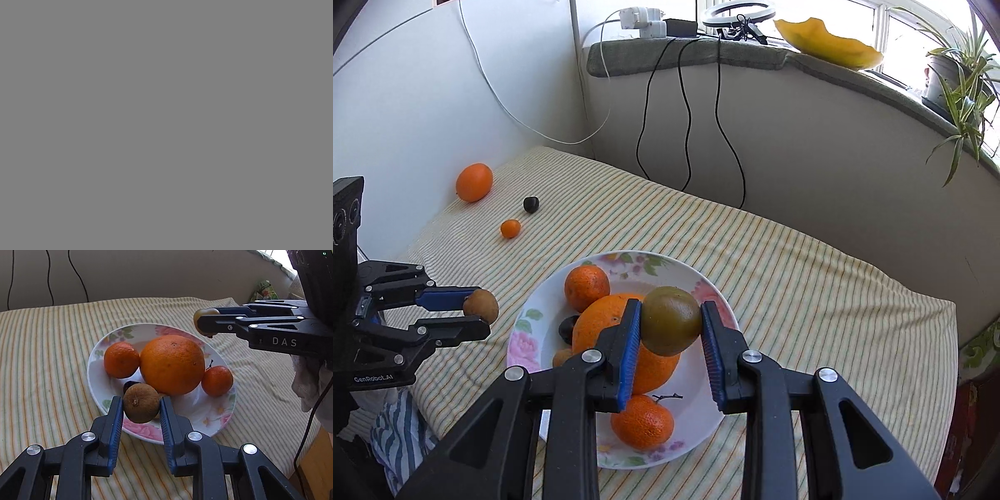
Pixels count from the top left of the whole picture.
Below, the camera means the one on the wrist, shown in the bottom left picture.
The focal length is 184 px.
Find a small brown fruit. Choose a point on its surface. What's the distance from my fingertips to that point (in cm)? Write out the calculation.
Where the fingertips would meet: pixel (141, 402), depth: about 13.1 cm
Small brown fruit: pixel (140, 403), depth: about 11.0 cm
Forward = object depth - fingertip depth = 11.0 - 13.1 = -2.1 cm
Right of the fingertips: about 0.0 cm
Down from the fingertips: about -0.5 cm
Total distance = sqrt(forward^2 + right^2 + down^2) = sqrt((-2.1)^2 + 0.0^2 + (-0.5)^2) = 2.2 cm
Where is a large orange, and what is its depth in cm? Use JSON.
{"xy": [172, 365], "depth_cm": 17.5}
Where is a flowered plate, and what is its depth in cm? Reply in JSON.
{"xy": [98, 377], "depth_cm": 18.7}
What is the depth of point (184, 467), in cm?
6.4
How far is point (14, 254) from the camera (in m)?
0.308
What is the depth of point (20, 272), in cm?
34.3
